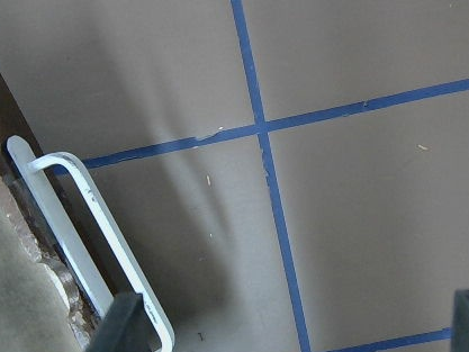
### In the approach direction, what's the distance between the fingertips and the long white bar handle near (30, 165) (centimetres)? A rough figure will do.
approximately 19 centimetres

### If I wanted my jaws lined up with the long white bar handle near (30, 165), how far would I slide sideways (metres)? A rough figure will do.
left 0.17 metres

